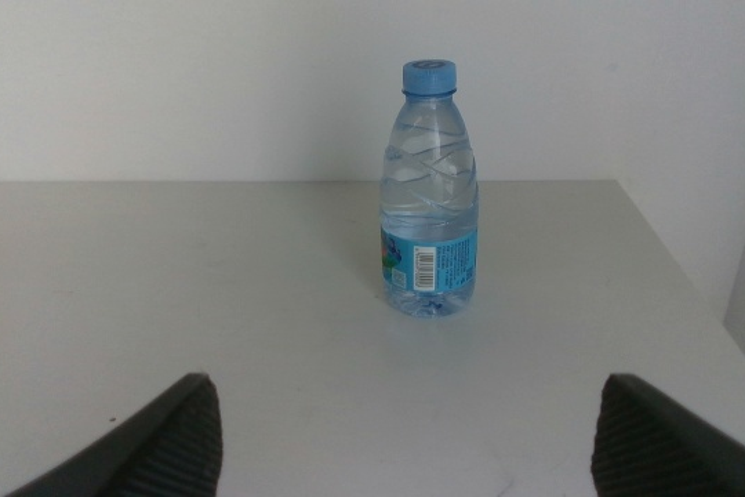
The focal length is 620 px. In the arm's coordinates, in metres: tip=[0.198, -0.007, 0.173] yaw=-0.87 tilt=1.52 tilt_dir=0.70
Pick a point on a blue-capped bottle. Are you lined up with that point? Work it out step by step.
Blue-capped bottle: at (428, 180)
Spot straight below the gripper: below the image
Error right in the image ~ 0.023 m
Error up in the image ~ 0.255 m
Image right, in the arm's axes = (cos(yaw), sin(yaw)) = (cos(-0.87), sin(-0.87)) = (0.645, -0.764)
Image up, in the arm's axes = (-sin(yaw), cos(yaw)) = (0.764, 0.645)
Move = error right * image right + error up * image up = 0.023 * (0.645, -0.764) + 0.255 * (0.764, 0.645) = (0.210, 0.147) m
Target = tip + move = (0.198, -0.007) + (0.210, 0.147) = (0.408, 0.140) m
Distance to move = sqrt(0.210**2 + 0.147**2) = 0.256 m
Lined up (within 0.02 m)? 0.256 >= 0.02, so no
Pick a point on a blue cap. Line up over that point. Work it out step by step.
Blue cap: at (428, 75)
Spot straight below the gripper: below the image
Error right in the image ~ 0.024 m
Error up in the image ~ 0.261 m
Image right, in the arm's axes = (cos(yaw), sin(yaw)) = (cos(-0.87), sin(-0.87)) = (0.645, -0.764)
Image up, in the arm's axes = (-sin(yaw), cos(yaw)) = (0.764, 0.645)
Move = error right * image right + error up * image up = 0.024 * (0.645, -0.764) + 0.261 * (0.764, 0.645) = (0.215, 0.150) m
Target = tip + move = (0.198, -0.007) + (0.215, 0.150) = (0.413, 0.143) m
Distance to move = sqrt(0.215**2 + 0.150**2) = 0.262 m
Lined up before moving (within 0.02 m)? 0.262 >= 0.02, so no
